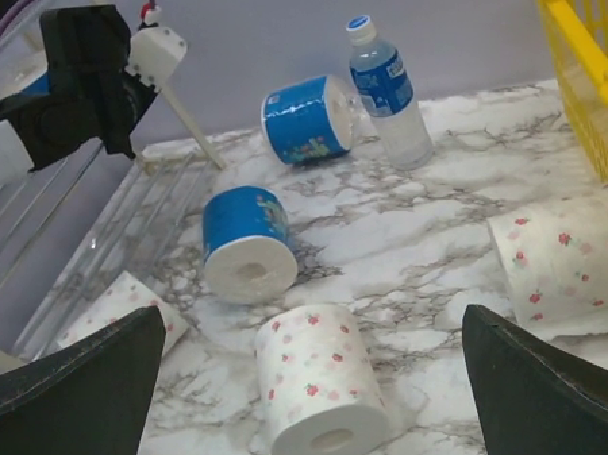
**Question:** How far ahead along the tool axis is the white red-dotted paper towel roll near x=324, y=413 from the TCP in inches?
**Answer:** 3.8 inches.

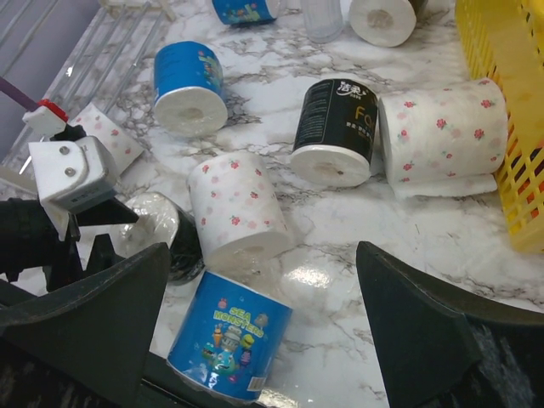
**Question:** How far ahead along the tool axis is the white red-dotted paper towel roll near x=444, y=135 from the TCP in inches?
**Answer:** 7.8 inches.

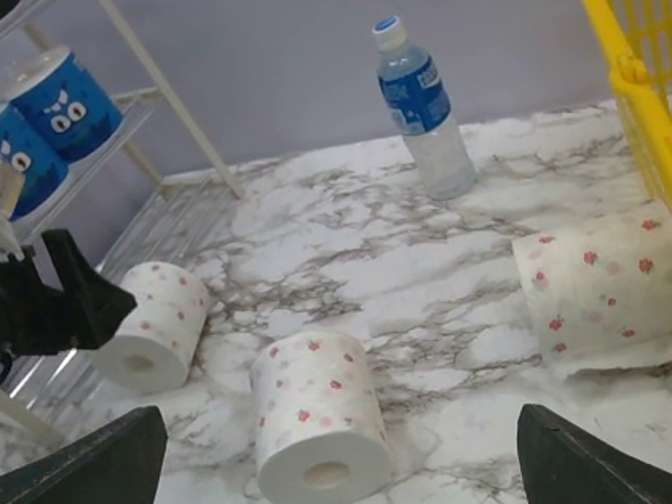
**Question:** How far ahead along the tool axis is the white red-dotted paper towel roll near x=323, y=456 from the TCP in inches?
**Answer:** 6.4 inches.

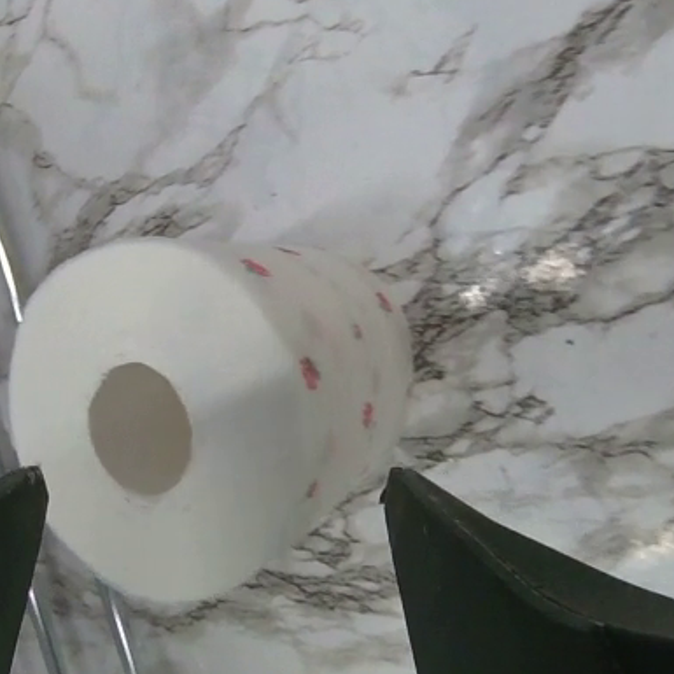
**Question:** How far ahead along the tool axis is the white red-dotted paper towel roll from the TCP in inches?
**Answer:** 1.5 inches.

